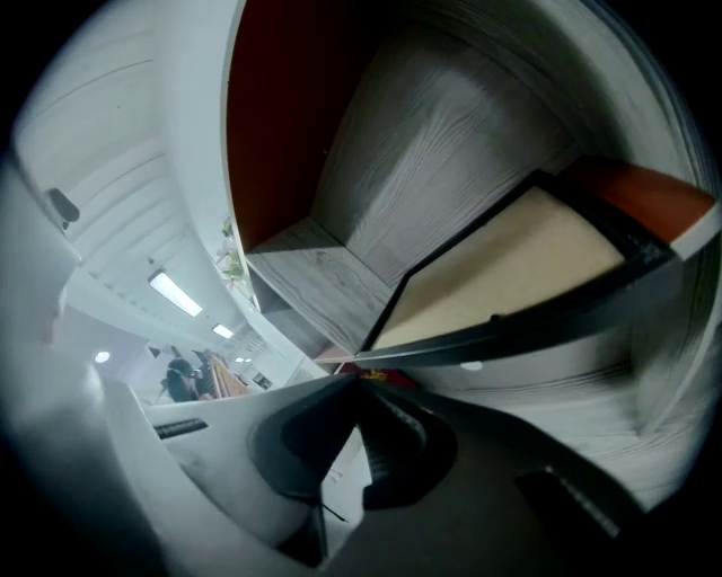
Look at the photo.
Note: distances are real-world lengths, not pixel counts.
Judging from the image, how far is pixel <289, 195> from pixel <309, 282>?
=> Approx. 4.6 inches
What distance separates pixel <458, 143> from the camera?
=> Approx. 4.4 inches
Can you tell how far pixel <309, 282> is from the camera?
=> Approx. 8.9 inches
